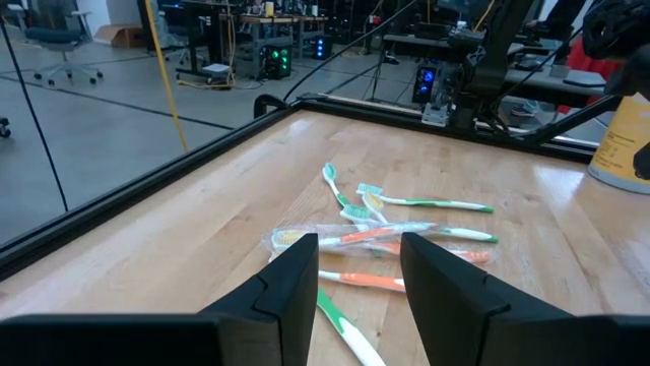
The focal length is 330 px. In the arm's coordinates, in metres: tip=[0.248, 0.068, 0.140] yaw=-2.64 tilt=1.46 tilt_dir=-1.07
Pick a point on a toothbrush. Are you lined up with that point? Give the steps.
Toothbrush: at (364, 187)
Where the gripper would land if lowered vertically: below the picture
Gap right in the picture ≈ 0.045 m
Gap up in the picture ≈ 0.299 m
Picture right, in the arm's axes = (cos(yaw), sin(yaw)) = (cos(-2.64), sin(-2.64)) = (-0.877, -0.481)
Picture up, in the arm's axes = (-sin(yaw), cos(yaw)) = (0.481, -0.877)
Move = gap right · picture right + gap up · picture up = 0.045 · (-0.877, -0.481) + 0.299 · (0.481, -0.877) = (0.104, -0.284) m
New position = tip + move = (0.248, 0.068) + (0.104, -0.284) = (0.352, -0.216) m
Distance to move = √(0.104² + (-0.284)²) = 0.302 m
Lined up (within 0.02 m)? 0.302 ≥ 0.02, so no
